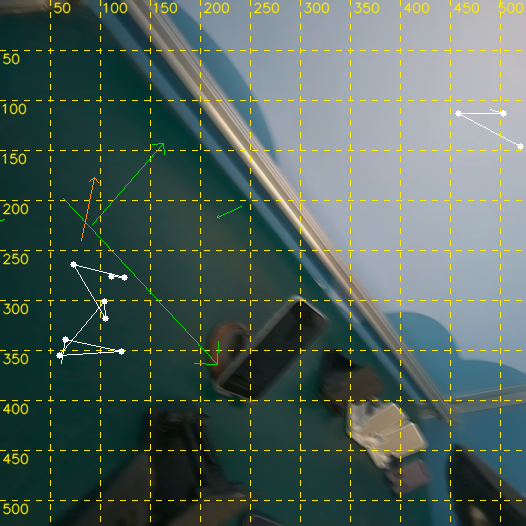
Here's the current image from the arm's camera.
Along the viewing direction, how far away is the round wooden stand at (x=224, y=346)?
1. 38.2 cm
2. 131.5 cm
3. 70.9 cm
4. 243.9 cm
1
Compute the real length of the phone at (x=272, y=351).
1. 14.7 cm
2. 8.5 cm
1
